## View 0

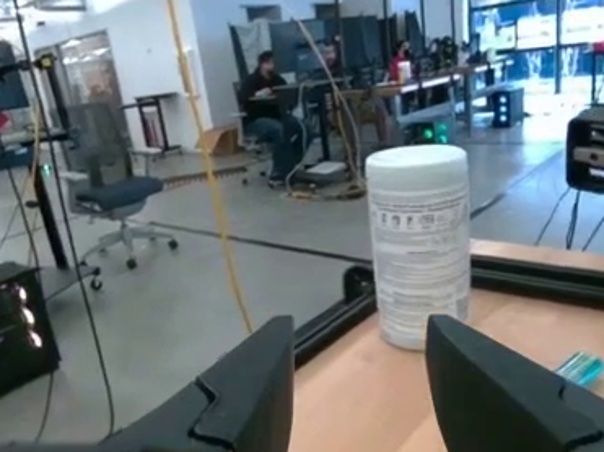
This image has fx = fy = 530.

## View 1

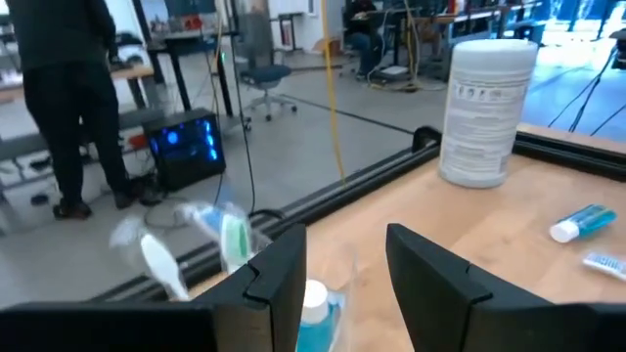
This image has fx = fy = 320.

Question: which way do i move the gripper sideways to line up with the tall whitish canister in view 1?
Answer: Right.

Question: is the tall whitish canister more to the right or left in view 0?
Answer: Right.

